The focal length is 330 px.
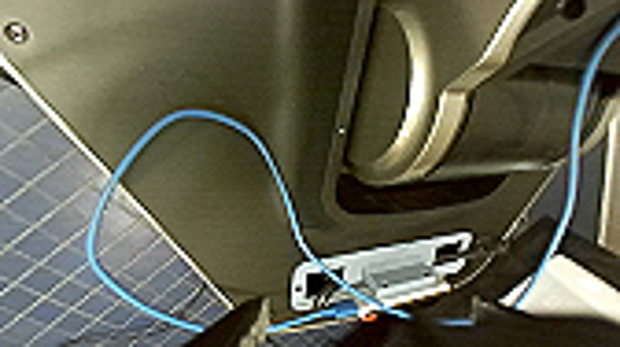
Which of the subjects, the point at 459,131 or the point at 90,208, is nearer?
the point at 459,131

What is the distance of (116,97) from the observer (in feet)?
0.62

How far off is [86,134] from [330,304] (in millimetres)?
239

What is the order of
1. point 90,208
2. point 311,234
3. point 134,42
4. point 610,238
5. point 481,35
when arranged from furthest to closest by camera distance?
point 610,238 > point 90,208 > point 311,234 > point 134,42 > point 481,35

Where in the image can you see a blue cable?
(193,116)

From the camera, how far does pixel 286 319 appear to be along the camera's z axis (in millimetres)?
312

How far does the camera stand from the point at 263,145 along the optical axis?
230 mm

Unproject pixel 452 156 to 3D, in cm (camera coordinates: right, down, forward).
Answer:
(8.4, -1.5, 18.9)

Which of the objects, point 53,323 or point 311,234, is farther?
point 53,323

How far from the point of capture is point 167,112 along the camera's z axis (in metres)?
0.20

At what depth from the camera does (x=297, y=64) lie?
0.22 m

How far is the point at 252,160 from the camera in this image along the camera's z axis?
235mm

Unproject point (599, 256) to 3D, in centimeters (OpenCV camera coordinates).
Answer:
(65.2, 16.5, 72.8)

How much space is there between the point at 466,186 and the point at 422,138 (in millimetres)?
184

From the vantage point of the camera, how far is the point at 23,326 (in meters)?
0.57

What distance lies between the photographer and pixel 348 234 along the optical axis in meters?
0.30

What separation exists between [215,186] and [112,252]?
1.494ft

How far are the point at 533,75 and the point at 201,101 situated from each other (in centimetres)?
19.6
